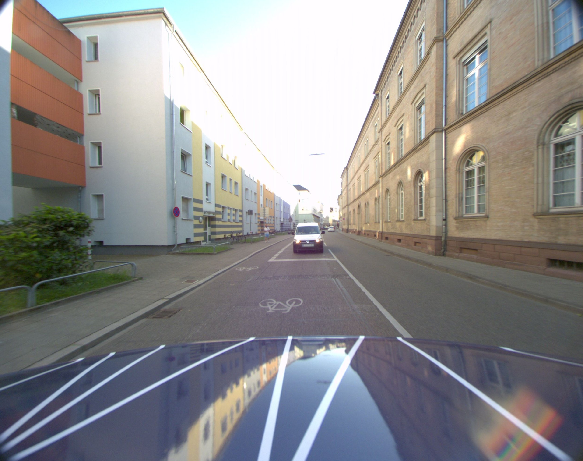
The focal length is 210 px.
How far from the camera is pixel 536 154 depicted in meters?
6.29

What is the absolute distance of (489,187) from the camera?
7.74 meters

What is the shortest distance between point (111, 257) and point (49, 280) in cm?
803

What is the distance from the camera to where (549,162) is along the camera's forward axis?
241 inches

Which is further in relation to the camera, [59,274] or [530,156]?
[530,156]

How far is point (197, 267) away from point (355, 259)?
7.32 m

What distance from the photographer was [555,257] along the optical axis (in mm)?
5835

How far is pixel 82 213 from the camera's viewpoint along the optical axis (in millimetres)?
11246

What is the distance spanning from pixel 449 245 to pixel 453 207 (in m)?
1.71

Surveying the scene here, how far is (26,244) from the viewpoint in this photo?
4243mm

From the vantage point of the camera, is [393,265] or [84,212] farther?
[84,212]

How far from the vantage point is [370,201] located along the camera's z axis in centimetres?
2510

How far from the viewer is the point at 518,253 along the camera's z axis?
6.77m

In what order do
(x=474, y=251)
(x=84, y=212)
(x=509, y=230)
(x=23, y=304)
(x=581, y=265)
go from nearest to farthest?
(x=23, y=304) → (x=581, y=265) → (x=509, y=230) → (x=474, y=251) → (x=84, y=212)

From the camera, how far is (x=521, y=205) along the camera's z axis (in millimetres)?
6725

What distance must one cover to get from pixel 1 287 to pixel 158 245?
6.49 m

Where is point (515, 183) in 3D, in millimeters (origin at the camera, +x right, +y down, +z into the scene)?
(7221, -1500, 6874)

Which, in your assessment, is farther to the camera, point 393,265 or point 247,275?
point 393,265

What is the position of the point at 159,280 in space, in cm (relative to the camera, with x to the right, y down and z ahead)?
(-421, 159, 677)

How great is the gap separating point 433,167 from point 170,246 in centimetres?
1376

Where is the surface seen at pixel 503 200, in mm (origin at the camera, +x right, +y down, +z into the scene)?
(7214, -1027, 7244)

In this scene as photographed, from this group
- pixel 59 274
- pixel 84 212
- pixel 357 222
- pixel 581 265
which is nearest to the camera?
pixel 59 274

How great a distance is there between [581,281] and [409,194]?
865cm
